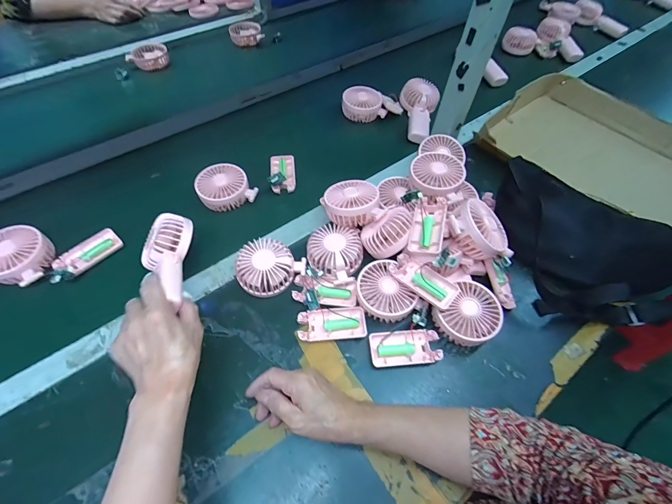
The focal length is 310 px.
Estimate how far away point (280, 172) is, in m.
0.57
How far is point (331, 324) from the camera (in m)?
0.43
